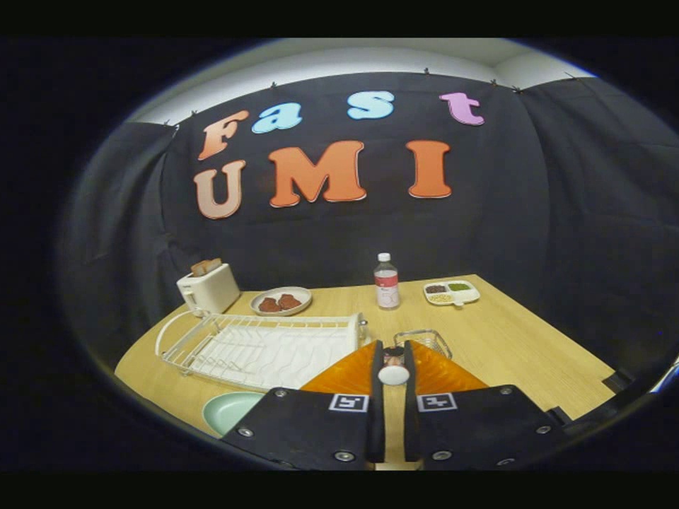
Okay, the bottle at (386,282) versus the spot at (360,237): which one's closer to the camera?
The bottle at (386,282)
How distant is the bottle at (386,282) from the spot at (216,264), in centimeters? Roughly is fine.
Approx. 56 cm
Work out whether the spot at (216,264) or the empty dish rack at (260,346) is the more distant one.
The spot at (216,264)
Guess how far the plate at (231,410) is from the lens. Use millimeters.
Approx. 260 mm
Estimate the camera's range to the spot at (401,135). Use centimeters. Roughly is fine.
Approx. 67 cm
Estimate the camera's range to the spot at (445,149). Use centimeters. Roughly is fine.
Approx. 66 cm
